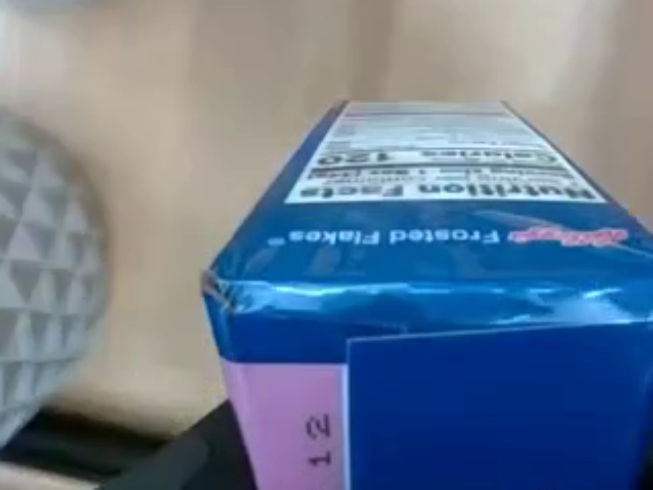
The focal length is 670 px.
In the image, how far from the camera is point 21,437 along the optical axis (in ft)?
0.922

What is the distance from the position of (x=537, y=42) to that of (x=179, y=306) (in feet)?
0.550

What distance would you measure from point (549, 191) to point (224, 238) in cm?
19.4

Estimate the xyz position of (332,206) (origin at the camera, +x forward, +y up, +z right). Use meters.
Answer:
(0.074, 0.004, 0.001)

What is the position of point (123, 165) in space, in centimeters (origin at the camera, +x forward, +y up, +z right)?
(25.7, 3.0, -7.6)

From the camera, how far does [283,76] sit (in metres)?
0.240

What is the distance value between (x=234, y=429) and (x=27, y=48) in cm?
22.2

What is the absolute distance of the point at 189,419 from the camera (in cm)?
28.5

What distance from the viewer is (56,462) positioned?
0.283 meters

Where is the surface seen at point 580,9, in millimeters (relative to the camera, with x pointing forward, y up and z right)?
(221, 80, 86)

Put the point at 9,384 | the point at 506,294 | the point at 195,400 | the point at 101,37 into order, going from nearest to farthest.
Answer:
the point at 506,294 → the point at 9,384 → the point at 101,37 → the point at 195,400

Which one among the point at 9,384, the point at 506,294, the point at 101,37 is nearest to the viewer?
the point at 506,294

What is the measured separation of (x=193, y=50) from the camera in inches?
9.53

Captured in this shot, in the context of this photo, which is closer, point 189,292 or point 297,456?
point 297,456

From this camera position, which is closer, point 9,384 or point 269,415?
point 269,415

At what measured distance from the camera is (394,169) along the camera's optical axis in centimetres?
8.8

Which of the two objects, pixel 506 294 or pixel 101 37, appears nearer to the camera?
pixel 506 294

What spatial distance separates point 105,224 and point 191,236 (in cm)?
3.4

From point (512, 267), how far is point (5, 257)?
0.624 ft

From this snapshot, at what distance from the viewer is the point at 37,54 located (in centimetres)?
25.0

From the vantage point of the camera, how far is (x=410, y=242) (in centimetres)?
6.2

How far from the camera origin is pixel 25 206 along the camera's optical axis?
0.226 m
